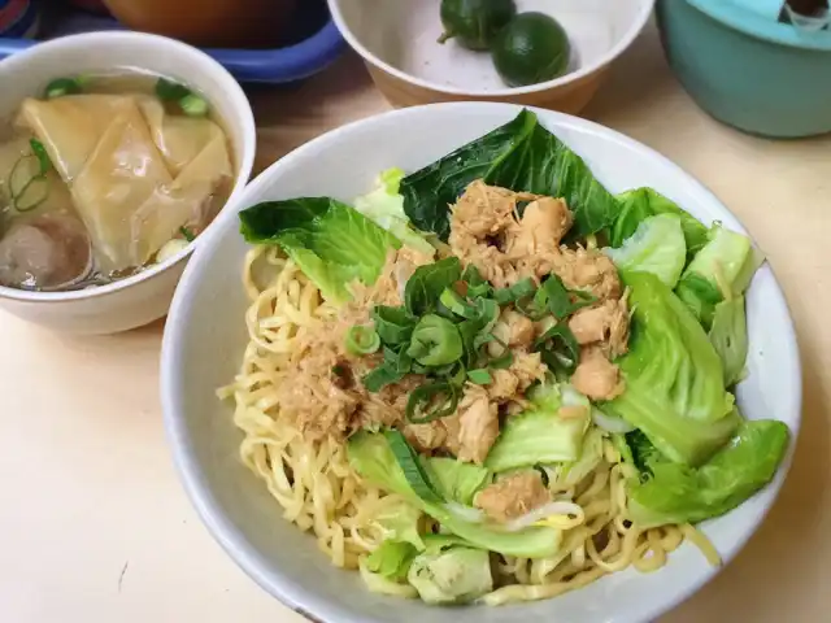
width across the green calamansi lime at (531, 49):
1.1 inches
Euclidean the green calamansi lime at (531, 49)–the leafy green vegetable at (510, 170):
2.9 inches
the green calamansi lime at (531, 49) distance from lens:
18.3 inches
